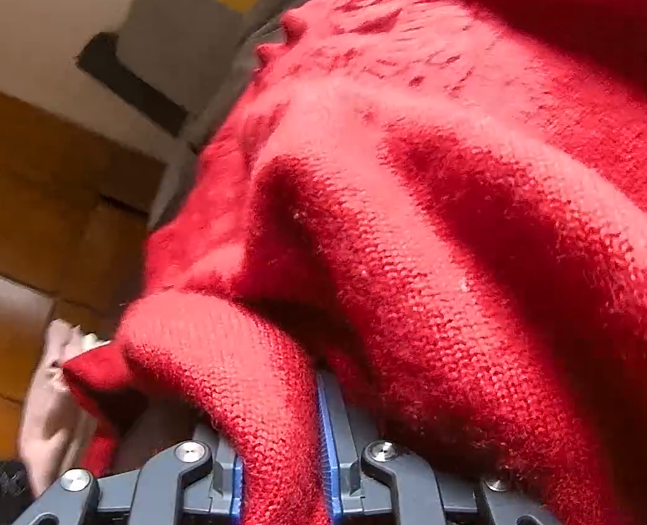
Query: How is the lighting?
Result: Strong light falls across the scene, leaving bright patches and deep shadows.
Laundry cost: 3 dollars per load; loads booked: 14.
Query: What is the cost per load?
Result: The cost is 3 dollars per load.
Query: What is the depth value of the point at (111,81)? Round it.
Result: About 102 centimeters.
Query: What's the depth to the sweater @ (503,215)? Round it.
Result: About 7 centimeters.
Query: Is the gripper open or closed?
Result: Partly closed, around a fold of fabric
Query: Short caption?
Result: A robot gripper holds a fold of red knitted fabric above a wooden floor.
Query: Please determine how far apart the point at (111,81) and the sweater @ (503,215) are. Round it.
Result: About 134 centimeters.
